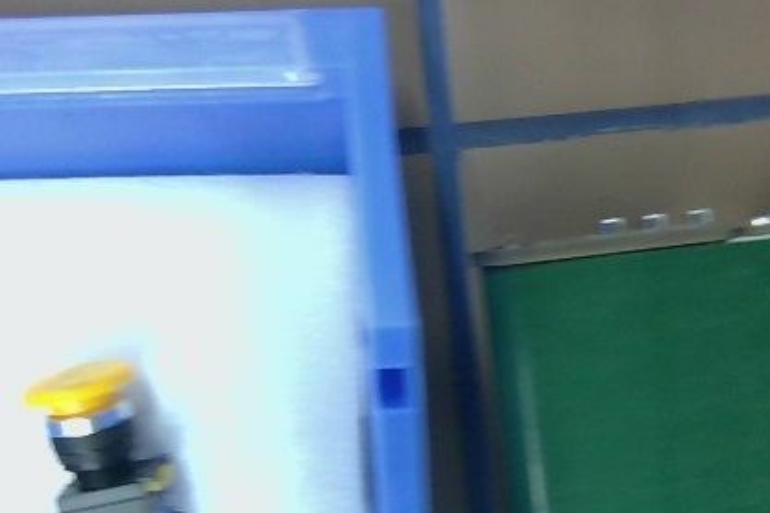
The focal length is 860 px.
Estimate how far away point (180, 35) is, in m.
0.273
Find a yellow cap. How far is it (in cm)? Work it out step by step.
Position in the image: (85, 390)
Edges: (29, 404), (133, 378)
Size in pixels = sqrt((133 - 29)^2 + (404 - 378)^2) = 107 px
True size: about 3.7 cm
Distance from the camera = focal length * true size / size in pixels = 860 * 3.7 / 107 = 29.7 cm
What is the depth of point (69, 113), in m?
0.266
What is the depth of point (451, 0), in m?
0.323
